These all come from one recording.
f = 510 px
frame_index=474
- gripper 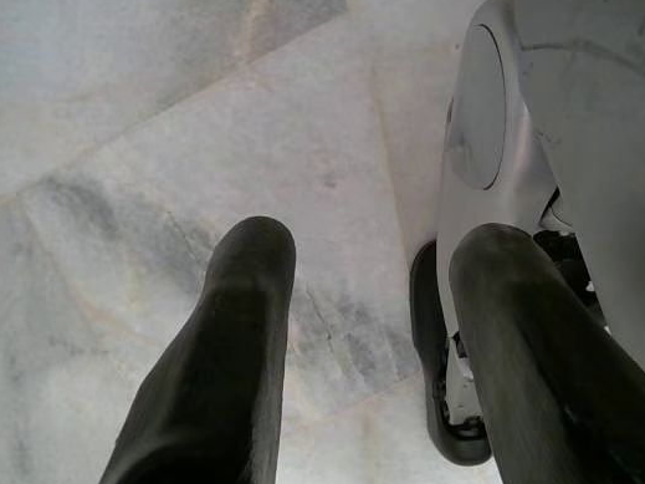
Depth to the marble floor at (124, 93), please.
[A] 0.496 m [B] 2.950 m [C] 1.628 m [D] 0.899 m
[A]
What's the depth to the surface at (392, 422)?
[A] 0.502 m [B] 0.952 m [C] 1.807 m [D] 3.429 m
[A]
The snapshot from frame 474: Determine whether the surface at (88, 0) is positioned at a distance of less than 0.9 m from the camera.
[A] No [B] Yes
[B]
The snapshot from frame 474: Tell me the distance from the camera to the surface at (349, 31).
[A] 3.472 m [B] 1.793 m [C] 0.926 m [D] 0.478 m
[D]
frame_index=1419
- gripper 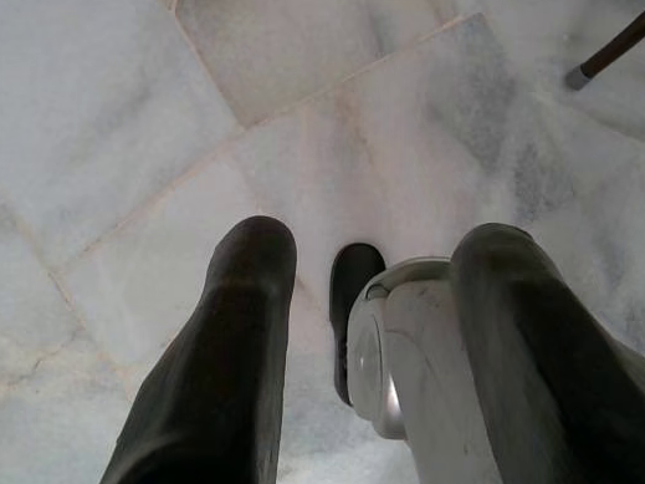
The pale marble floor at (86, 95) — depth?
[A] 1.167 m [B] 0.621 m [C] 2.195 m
[B]
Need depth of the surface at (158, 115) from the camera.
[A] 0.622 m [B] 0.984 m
[A]
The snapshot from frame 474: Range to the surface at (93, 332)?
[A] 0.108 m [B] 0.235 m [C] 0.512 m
[C]
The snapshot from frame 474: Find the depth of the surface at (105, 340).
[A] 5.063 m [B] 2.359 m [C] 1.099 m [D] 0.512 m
[D]
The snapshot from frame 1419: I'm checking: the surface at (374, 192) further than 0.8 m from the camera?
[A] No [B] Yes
[A]
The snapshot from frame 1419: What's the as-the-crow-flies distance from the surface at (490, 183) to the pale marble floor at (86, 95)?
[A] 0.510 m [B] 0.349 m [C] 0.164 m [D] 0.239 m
[A]
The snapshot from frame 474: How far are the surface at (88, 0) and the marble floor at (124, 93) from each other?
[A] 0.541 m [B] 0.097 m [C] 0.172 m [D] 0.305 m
[B]
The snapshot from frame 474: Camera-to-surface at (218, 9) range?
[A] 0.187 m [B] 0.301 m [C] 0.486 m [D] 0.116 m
[C]
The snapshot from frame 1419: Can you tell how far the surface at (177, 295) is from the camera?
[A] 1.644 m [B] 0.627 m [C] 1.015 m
[B]
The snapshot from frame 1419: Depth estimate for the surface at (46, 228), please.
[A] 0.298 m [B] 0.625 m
[B]
